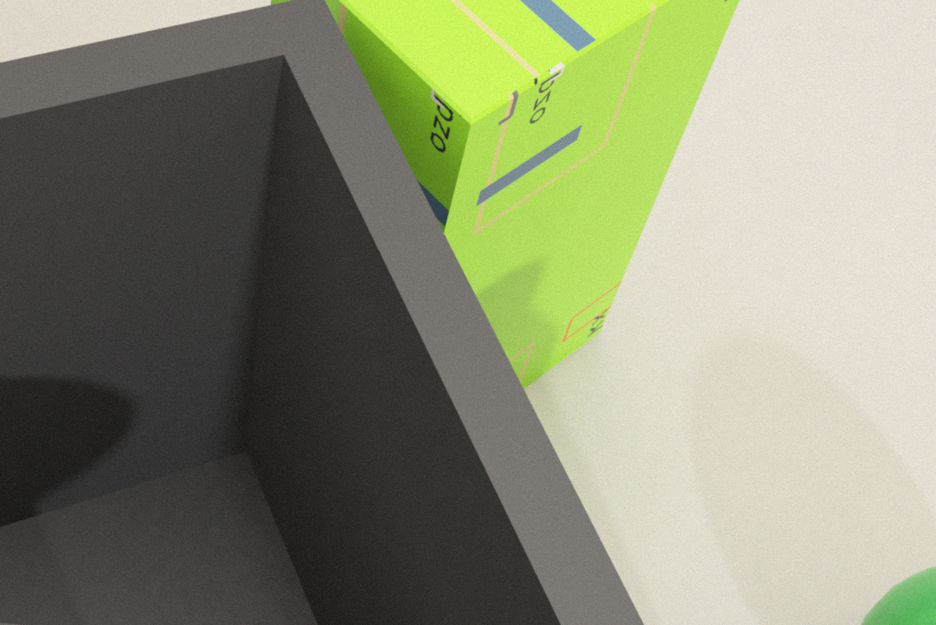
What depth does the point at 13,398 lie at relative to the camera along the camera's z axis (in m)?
0.390

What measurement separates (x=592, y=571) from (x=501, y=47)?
118 mm

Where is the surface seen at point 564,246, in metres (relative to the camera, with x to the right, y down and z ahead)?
(0.025, -0.017, 0.424)

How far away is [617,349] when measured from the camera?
0.507 meters

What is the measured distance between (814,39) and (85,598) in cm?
32.8

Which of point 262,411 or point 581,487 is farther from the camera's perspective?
point 581,487

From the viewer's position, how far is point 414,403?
0.309m

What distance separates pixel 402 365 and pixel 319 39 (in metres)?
0.070

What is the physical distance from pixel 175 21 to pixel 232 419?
0.552 feet

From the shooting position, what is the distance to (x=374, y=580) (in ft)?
1.219

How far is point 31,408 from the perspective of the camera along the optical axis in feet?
1.302

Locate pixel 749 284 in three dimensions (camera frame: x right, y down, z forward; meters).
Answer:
(0.091, -0.009, 0.528)

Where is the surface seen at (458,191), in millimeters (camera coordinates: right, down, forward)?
(-2, -26, 347)

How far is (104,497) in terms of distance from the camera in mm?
450

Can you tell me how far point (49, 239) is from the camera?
34.4 centimetres

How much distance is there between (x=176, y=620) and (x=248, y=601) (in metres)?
0.020

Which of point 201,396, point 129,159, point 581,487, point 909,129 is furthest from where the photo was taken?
point 909,129

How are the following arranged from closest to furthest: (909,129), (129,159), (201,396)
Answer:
(129,159) → (201,396) → (909,129)

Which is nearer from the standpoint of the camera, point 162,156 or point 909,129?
point 162,156

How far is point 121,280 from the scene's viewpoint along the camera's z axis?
368mm

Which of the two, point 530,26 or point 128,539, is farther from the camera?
point 128,539

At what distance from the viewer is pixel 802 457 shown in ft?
1.627

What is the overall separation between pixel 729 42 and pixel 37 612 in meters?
0.312
